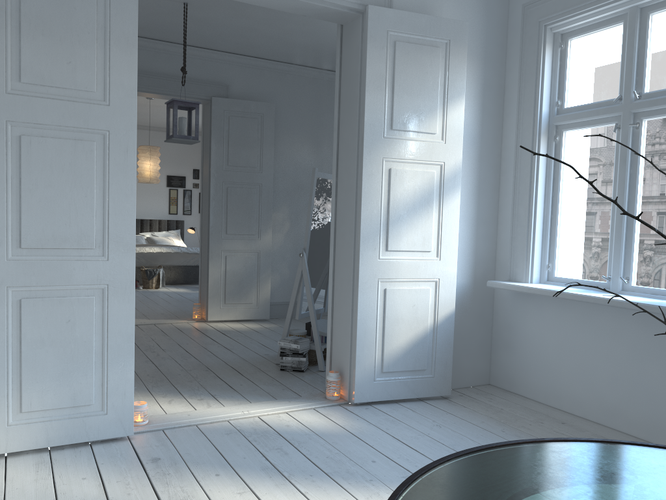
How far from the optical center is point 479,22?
12.4 ft

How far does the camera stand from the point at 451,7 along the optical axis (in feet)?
12.0

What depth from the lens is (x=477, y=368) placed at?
4.00 metres

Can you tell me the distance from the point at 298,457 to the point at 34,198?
1669 mm

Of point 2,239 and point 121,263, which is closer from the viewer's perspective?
point 2,239

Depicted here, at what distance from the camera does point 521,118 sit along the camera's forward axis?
12.2 ft

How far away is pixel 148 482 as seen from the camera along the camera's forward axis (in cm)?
239

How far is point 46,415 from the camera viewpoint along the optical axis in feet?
8.68

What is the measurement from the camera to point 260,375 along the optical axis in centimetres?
409

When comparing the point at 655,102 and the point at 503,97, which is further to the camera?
the point at 503,97

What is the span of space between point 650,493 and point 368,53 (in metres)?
2.70

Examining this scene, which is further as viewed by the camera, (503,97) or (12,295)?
(503,97)

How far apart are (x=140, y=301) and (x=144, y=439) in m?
4.86

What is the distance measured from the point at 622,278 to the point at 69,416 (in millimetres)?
2936

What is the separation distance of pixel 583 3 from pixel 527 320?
1.93 meters

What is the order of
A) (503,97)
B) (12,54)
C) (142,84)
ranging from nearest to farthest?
(12,54) → (503,97) → (142,84)

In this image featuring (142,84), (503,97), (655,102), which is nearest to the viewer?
(655,102)

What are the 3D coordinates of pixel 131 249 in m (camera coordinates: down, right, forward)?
(-0.06, -0.97, 2.77)

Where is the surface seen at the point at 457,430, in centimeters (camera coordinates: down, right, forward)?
(91, 67, 312)

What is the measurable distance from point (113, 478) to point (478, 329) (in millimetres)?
2515

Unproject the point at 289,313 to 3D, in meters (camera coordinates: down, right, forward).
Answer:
(0.40, -0.33, 4.34)

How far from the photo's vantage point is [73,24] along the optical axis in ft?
8.46

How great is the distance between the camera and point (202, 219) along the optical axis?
626cm
